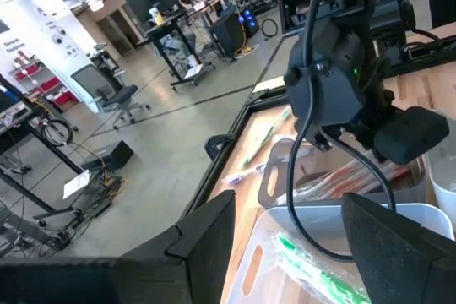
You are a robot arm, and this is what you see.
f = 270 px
(1) Along the image's horizontal axis, which side of the green toothbrush at (332,287) do the jaws fall on?
Solution: left
(2) With a forward move of 2 inches, do the fingertips end up short of where they'd be level with the green toothbrush at (332,287)? Reply YES or NO.
Solution: YES
